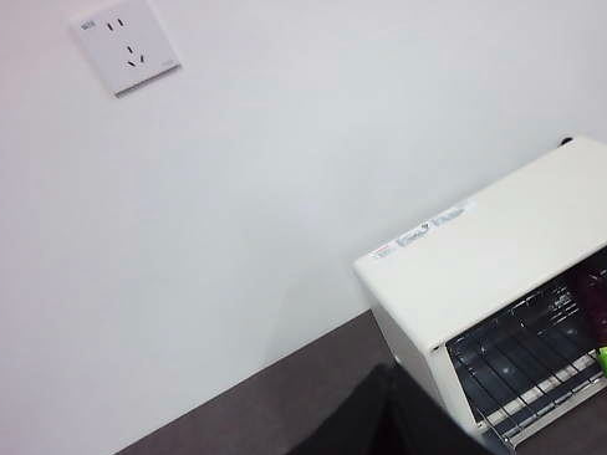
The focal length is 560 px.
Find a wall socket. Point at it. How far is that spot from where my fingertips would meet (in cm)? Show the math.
Where the fingertips would meet: pixel (392, 405), depth ≈ 12.3 cm
Wall socket: pixel (122, 37), depth ≈ 65.5 cm
Forward = object depth - fingertip depth = 65.5 - 12.3 = 53.2 cm
Right of the fingertips ≈ -30.7 cm
Down from the fingertips ≈ -29.7 cm
Distance = √(forward² + right² + down²) = √(53.2² + (-30.7)² + (-29.7)²) = 68.2 cm
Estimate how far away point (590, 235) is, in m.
0.591
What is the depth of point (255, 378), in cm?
91.0
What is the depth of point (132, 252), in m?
0.764
